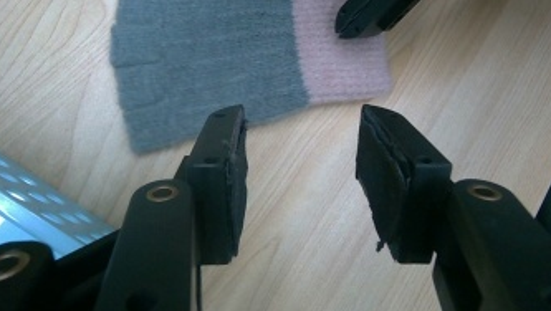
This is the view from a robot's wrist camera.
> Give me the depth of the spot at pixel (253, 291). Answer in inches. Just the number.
7.5
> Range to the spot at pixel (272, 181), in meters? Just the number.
0.200
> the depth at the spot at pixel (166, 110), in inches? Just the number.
7.7
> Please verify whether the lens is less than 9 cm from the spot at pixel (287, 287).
No
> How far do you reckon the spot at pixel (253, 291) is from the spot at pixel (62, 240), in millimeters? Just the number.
109
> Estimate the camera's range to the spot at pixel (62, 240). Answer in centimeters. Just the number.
10.7
